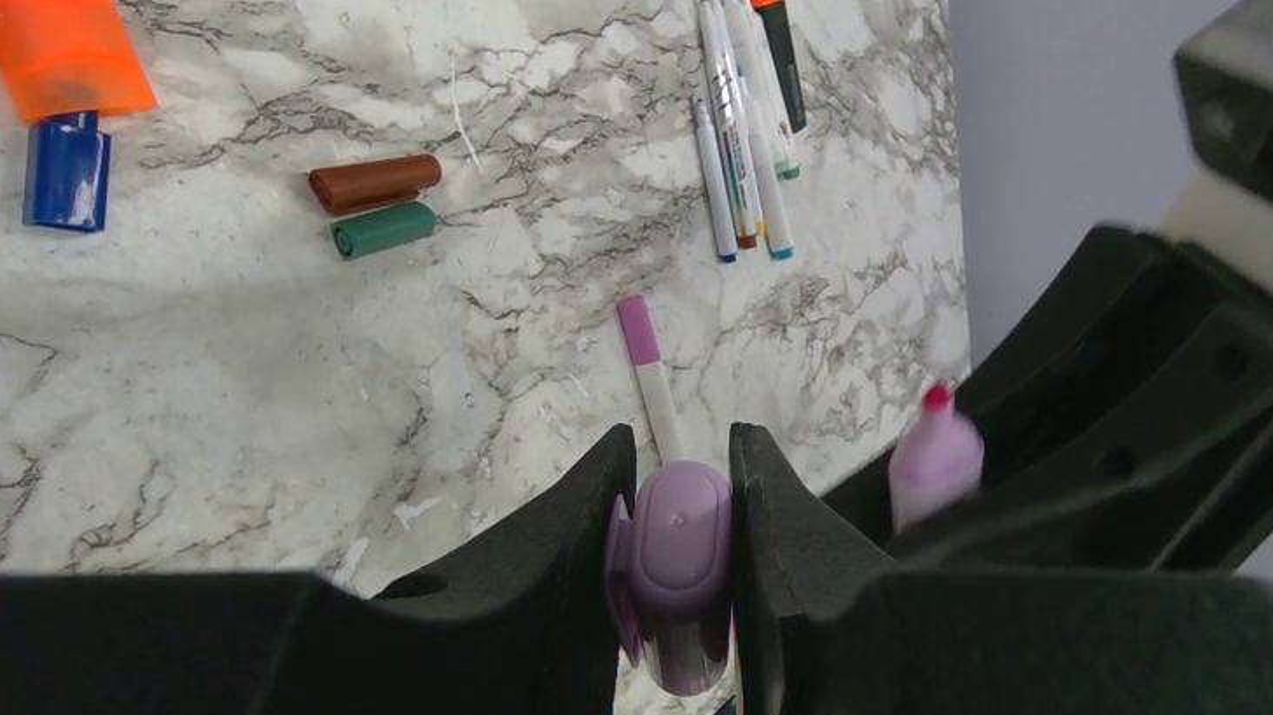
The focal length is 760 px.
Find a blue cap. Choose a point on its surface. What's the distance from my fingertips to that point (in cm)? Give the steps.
Where the fingertips would meet: at (681, 439), depth ≈ 14.9 cm
Blue cap: at (65, 170), depth ≈ 17.2 cm
Forward = object depth - fingertip depth = 17.2 - 14.9 = 2.3 cm
Right of the fingertips ≈ -14.3 cm
Down from the fingertips ≈ -5.9 cm
Total distance = sqrt(forward^2 + right^2 + down^2) = sqrt(2.3^2 + (-14.3)^2 + (-5.9)^2) = 15.6 cm
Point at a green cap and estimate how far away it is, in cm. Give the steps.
Position in the image: (385, 231)
Edge pixels: (334, 243), (435, 214)
Size in pixels = sqrt((435 - 334)^2 + (243 - 214)^2) = 105 px
Real size ≈ 3.2 cm
Depth = focal length * real size / size in pixels = 760 * 3.2 / 105 = 23.2 cm
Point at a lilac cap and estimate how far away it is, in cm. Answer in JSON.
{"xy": [679, 548], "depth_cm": 10.4}
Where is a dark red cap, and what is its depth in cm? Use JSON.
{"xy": [376, 182], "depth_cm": 23.5}
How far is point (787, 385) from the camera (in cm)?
46.5
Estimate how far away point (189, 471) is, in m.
0.203
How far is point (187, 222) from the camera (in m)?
0.202
